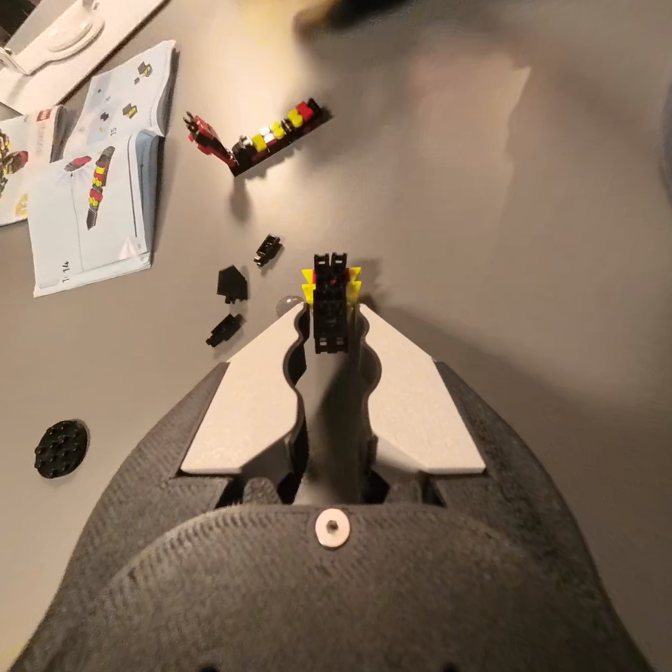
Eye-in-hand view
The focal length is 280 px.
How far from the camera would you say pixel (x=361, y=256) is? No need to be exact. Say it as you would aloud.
seventeen centimetres
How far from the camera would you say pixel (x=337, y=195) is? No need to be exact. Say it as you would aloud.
nineteen centimetres
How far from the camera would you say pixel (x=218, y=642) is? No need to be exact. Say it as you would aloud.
four centimetres
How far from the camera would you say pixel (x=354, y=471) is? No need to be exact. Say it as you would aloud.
thirteen centimetres
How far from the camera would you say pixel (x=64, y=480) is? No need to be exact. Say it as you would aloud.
sixteen centimetres
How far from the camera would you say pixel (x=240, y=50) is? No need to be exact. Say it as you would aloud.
twenty-six centimetres
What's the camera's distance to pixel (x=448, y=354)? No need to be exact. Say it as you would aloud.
fourteen centimetres
